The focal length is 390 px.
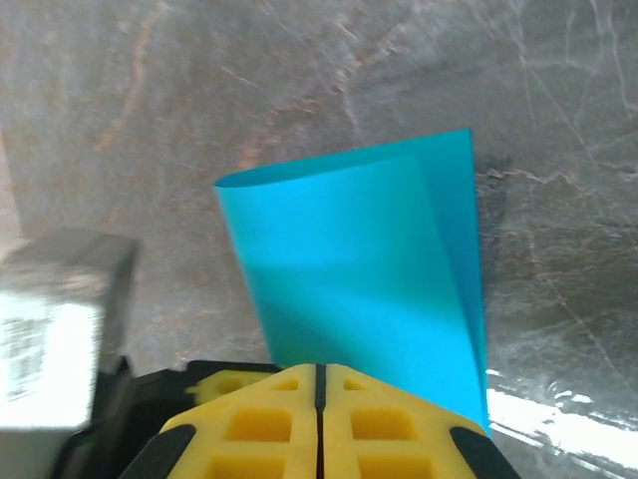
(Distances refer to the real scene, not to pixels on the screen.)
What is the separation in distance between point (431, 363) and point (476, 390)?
0.015 metres

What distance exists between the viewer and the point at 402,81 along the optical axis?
115mm

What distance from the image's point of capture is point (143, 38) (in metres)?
0.217

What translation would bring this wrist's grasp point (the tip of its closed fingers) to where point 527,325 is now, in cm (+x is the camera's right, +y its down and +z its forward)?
(5.4, -1.1, 0.9)

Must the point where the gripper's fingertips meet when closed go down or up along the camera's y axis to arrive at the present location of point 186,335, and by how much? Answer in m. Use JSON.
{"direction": "down", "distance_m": 0.027}

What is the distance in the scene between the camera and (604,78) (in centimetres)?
8.3

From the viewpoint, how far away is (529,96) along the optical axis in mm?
93

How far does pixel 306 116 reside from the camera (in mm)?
143

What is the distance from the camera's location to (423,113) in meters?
0.112

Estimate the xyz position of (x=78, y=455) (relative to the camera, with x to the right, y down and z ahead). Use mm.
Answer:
(-73, 65, 115)

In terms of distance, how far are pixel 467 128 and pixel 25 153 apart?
524 millimetres

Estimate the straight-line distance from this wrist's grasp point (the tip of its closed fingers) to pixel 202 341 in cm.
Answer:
15.5

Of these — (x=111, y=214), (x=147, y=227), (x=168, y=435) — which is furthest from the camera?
(x=111, y=214)

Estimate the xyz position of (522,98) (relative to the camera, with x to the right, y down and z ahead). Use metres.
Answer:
(0.049, -0.034, 0.094)

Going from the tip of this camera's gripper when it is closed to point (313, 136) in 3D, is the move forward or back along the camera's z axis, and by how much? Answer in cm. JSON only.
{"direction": "forward", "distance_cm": 4.9}

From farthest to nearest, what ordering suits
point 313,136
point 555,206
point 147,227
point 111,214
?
point 111,214
point 147,227
point 313,136
point 555,206

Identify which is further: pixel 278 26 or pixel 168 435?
pixel 278 26

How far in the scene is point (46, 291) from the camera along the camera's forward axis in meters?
0.086

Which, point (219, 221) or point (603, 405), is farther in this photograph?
point (219, 221)

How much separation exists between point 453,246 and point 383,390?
0.049 m

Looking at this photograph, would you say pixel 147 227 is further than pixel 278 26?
Yes

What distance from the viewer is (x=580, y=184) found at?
3.52 inches

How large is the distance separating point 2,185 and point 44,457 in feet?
2.096

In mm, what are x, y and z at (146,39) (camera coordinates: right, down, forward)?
(-98, -109, 214)

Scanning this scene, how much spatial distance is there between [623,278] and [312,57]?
11.3cm

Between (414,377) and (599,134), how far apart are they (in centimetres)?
8.5

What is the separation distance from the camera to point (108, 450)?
114mm
